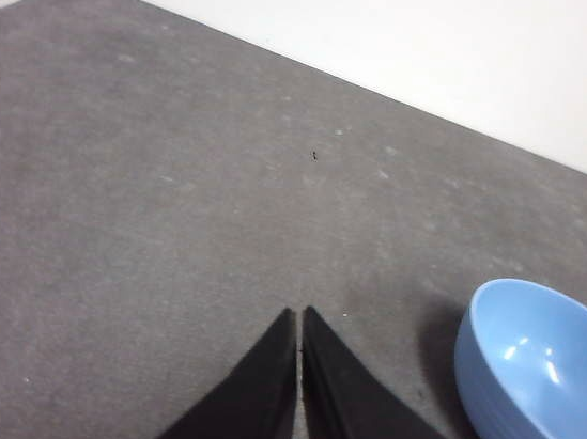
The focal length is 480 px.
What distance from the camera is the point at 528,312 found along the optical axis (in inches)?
12.41

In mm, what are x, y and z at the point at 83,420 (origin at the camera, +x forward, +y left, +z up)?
(203, 85, -82)

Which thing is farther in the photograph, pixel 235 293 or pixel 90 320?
pixel 235 293

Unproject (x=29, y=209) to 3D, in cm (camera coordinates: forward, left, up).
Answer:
(28.3, 15.2, 0.6)

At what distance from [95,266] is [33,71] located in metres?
0.231

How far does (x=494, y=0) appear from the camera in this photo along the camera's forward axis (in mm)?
635

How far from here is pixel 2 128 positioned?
0.331m

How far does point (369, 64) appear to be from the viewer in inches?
27.32

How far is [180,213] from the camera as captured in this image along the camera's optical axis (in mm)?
330

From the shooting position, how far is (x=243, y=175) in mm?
397

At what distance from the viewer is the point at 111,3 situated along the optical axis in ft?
2.000

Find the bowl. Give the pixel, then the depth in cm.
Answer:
(549, 371), 31.2 cm

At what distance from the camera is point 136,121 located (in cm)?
40.3

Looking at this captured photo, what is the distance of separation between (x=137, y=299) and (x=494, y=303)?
211 millimetres

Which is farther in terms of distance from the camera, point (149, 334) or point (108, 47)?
point (108, 47)

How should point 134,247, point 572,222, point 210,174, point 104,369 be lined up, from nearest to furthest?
1. point 104,369
2. point 134,247
3. point 210,174
4. point 572,222

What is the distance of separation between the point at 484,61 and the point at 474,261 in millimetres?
385

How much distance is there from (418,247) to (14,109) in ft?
1.079
